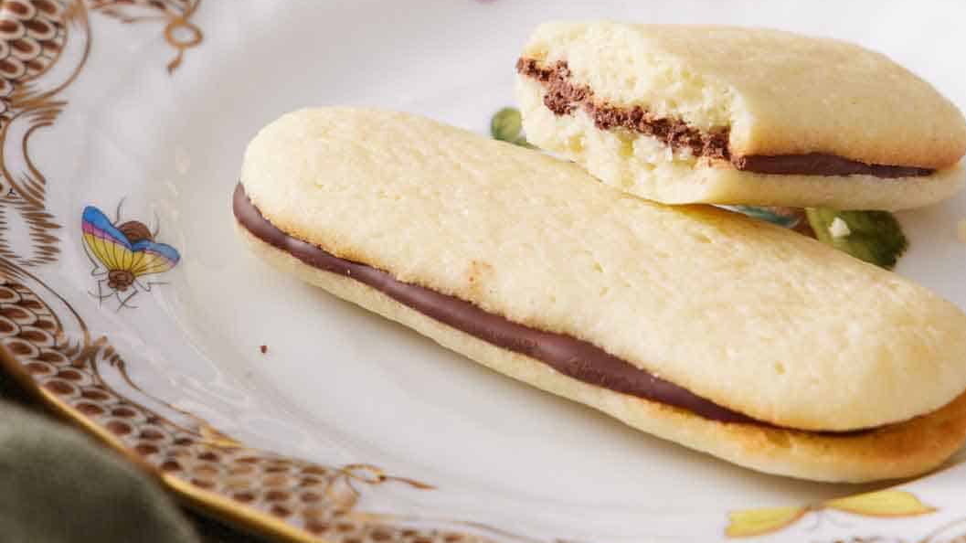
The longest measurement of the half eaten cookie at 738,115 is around 5.0 cm.
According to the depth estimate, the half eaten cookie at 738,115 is 31.1 cm from the camera.
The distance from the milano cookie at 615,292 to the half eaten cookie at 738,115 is 2.5 cm.
